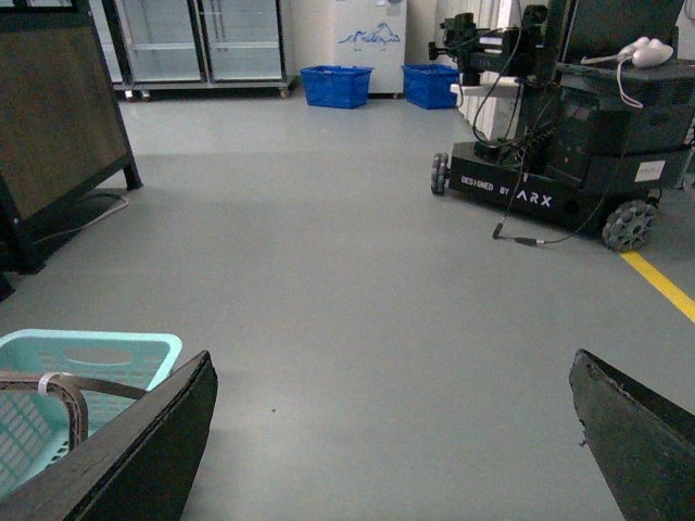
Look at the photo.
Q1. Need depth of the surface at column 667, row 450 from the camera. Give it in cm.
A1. 7 cm.

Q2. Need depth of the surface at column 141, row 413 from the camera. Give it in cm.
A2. 8 cm.

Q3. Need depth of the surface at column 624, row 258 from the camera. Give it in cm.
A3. 118 cm.

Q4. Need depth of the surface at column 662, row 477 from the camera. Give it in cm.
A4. 7 cm.

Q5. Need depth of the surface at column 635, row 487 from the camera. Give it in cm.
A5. 8 cm.

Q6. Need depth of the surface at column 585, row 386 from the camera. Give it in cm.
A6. 9 cm.

